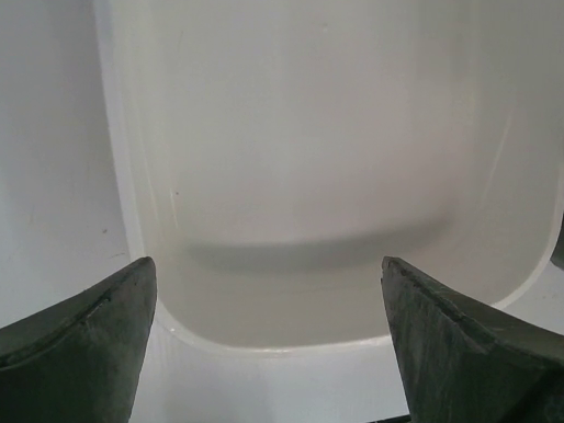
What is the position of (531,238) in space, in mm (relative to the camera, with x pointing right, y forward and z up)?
(201, 345, -22)

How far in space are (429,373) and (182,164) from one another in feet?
0.880

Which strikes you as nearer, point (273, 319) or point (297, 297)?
point (273, 319)

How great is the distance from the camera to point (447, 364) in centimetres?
9.3

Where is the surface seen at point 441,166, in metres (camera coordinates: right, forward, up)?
(0.148, 0.398, 0.042)

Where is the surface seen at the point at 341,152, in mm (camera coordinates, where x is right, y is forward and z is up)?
(51, 369, 50)

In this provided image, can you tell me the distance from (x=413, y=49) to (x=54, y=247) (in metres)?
0.336

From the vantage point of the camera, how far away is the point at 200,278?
345 millimetres

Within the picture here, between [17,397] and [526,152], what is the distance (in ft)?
1.255

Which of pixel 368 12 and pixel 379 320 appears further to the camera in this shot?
pixel 368 12

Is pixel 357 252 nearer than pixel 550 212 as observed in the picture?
No

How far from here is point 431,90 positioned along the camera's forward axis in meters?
0.382

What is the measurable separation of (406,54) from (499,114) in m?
0.097

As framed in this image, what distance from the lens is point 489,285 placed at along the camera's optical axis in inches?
13.78

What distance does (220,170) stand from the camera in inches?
13.51

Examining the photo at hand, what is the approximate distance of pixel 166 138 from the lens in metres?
0.327

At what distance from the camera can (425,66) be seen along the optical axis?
376mm

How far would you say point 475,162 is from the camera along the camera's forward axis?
0.395 m

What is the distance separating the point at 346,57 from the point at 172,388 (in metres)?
0.318

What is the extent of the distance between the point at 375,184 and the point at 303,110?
0.094 m

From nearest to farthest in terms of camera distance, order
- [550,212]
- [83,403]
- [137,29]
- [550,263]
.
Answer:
[83,403] → [137,29] → [550,212] → [550,263]

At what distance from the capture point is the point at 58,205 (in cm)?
31.6

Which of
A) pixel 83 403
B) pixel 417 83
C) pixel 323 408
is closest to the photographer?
pixel 83 403
